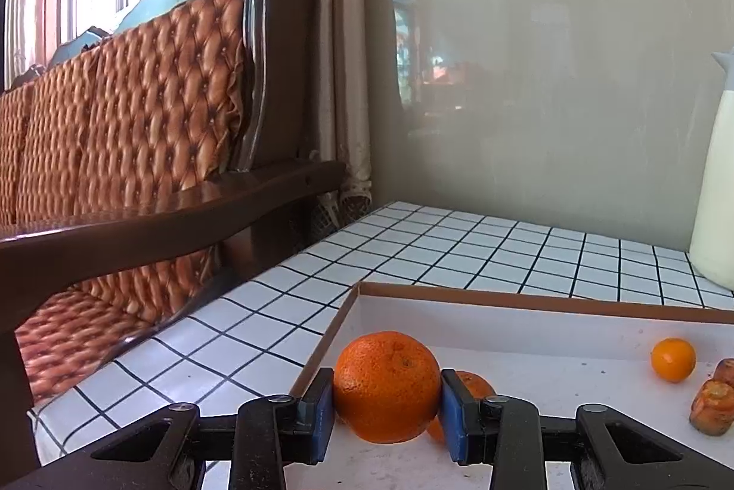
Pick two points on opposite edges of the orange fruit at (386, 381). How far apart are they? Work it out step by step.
Real span ~ 3.5 cm
Edge pixels: (386, 332), (386, 443)
Apparent span = 443 - 332 = 111 px
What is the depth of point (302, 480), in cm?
20.6
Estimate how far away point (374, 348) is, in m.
0.137
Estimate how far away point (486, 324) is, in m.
0.305
